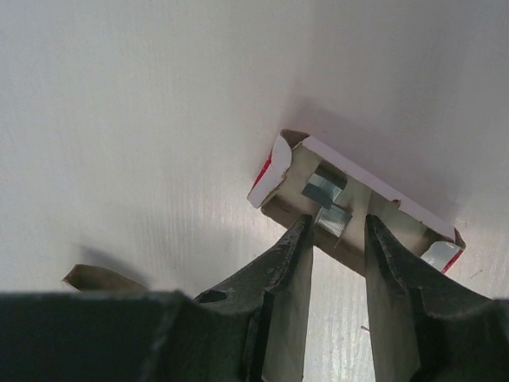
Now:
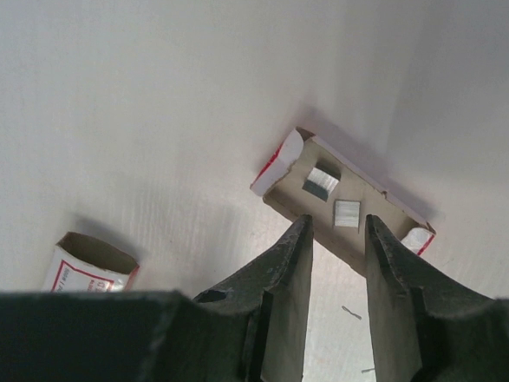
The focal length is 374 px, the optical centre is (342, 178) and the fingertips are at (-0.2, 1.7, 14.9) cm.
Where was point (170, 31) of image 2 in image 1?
[133, 47]
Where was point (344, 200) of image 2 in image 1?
[351, 211]
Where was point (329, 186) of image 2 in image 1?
[332, 193]
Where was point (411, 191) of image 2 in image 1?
[429, 201]
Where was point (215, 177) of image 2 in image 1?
[207, 198]
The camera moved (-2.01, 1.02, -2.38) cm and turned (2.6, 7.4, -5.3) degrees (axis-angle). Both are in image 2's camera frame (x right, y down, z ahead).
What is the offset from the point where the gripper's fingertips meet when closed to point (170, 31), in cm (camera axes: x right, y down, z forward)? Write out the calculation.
Same point in image 1: (133, 47)
Lens distortion: small
Without the rotation = (133, 47) rotated by (-2.6, -7.4, 5.3) degrees = (82, 34)
Shift in x = 82 - 170 = -88 px
Pixels from centre = 82 - 342 = -260 px
Depth = (focal length * move right - pixels from centre * move ahead) / shift = (374 * (-2.01) - (-260) * (-2.38)) / (-88) = (-751.74 - 618.8) / (-88) = -1370.54 / (-88) = 15.6 cm
Right of the camera = (x - centre x) * depth / focal length = (170 - 342) * 15.6 / 374 = -7.2 cm
Down from the camera = (y - centre y) * depth / focal length = (31 - 178) * 15.6 / 374 = -6.1 cm
From the fingertips = (right, down, depth) - fingertips = (-7.2, -6.1, 15.6) - (-0.2, 1.7, 14.9) = (-7.0, -7.8, 0.7) cm
Between the fingers? no
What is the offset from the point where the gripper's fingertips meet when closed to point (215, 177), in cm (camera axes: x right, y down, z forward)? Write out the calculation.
Same point in image 1: (207, 198)
Lens distortion: small
Without the rotation = (207, 198) rotated by (-2.6, -7.4, 5.3) degrees = (147, 201)
Shift in x = 147 - 215 = -68 px
Pixels from centre = 147 - 342 = -195 px
Depth = (focal length * move right - pixels from centre * move ahead) / shift = (374 * (-2.01) - (-195) * (-2.38)) / (-68) = (-751.74 - 464.1) / (-68) = -1215.84 / (-68) = 17.9 cm
Right of the camera = (x - centre x) * depth / focal length = (215 - 342) * 17.9 / 374 = -6.1 cm
Down from the camera = (y - centre y) * depth / focal length = (177 - 178) * 17.9 / 374 = 0.0 cm
From the fingertips = (right, down, depth) - fingertips = (-6.1, 0.0, 17.9) - (-0.2, 1.7, 14.9) = (-5.9, -1.7, 3.0) cm
Between the fingers? no
